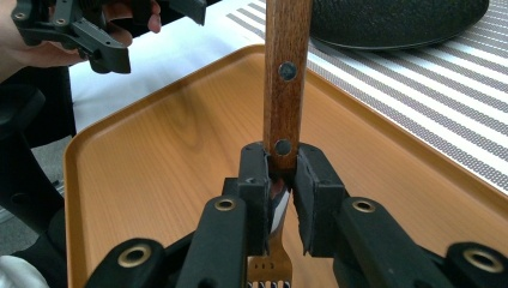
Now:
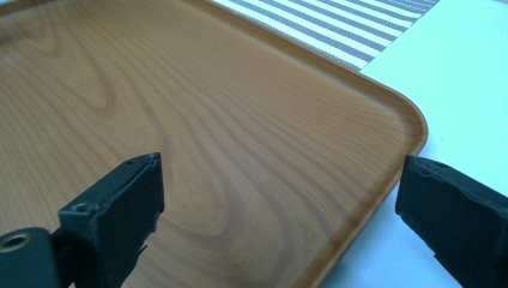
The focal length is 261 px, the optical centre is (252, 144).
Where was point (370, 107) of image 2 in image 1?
out of view
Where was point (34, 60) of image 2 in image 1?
[181, 153]
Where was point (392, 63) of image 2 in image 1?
out of view
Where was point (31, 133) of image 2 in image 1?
hidden
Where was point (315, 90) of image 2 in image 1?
[485, 237]
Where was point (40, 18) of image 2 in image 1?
[183, 102]
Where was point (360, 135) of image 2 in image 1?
out of view
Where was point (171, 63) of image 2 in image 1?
hidden
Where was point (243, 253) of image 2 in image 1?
out of view
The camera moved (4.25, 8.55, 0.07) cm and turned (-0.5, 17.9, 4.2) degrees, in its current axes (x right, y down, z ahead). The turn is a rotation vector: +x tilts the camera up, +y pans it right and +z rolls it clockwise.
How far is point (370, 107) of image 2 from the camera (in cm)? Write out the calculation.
Match in image 1: out of view, so can't triangulate
Estimated depth: about 17.9 cm
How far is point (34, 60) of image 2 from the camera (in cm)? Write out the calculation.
Match in image 1: (181, 153)
Lens distortion: small
With the camera's turn undone = (181, 153) rotated by (0.5, -17.9, -4.2) degrees = (83, 161)
Disparity in y = 161 - 60 = 101 px
Pixels from centre = 161 - 144 = 17 px
Depth = (focal length * move down - pixels from centre * move ahead) / disparity = (261 * 8.55 - 17 * 0.07) / 101 = (2231.55 - 1.19) / 101 = 2230.36 / 101 = 22.1 cm
